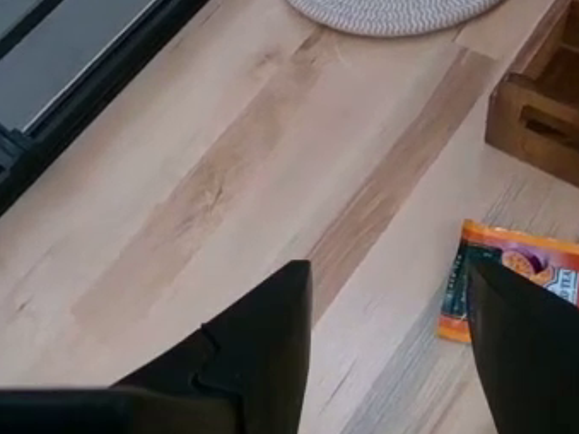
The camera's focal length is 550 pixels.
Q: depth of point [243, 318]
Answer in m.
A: That's 0.081 m.
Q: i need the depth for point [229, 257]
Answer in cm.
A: That's 33.4 cm.
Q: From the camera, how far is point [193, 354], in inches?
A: Point [193, 354] sits about 2.8 in away.
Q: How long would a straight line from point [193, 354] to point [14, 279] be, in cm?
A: About 33.5 cm, straight-line.
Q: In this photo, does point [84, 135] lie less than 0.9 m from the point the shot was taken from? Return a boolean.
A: True
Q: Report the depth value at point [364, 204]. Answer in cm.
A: It's roughly 32.6 cm from the lens.
